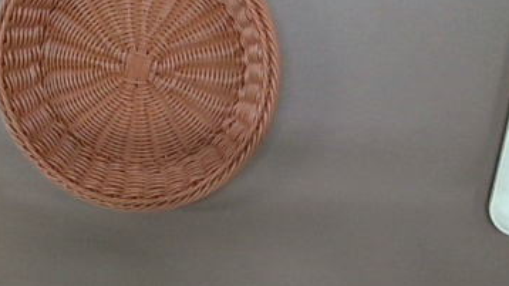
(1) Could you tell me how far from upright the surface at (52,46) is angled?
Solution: 82 degrees.
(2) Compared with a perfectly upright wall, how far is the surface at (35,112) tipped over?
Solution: 35 degrees.
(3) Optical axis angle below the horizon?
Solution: 77 degrees.
